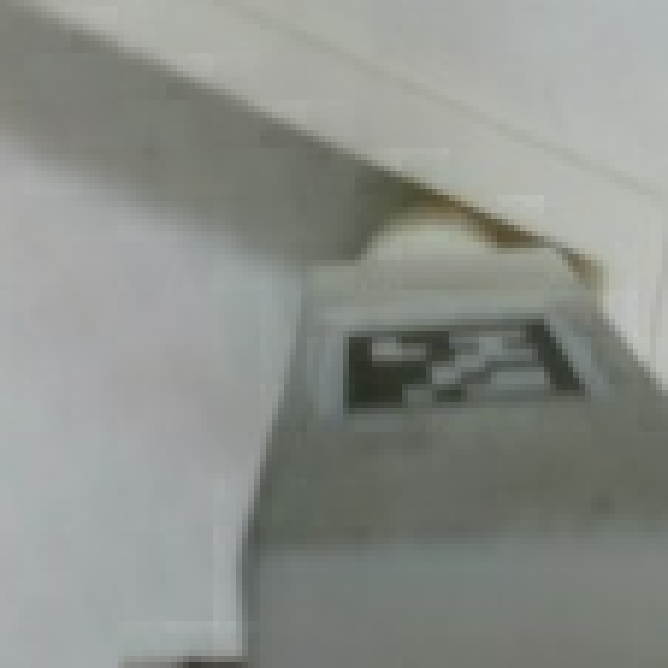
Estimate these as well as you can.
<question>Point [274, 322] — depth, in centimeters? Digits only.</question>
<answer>14.9</answer>
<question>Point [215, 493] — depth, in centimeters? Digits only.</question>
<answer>15.3</answer>
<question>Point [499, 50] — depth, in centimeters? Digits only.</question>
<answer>11.5</answer>
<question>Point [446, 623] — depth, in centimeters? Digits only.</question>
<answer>6.2</answer>
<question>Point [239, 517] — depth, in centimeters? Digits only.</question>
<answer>15.3</answer>
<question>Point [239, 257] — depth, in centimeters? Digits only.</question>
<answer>14.9</answer>
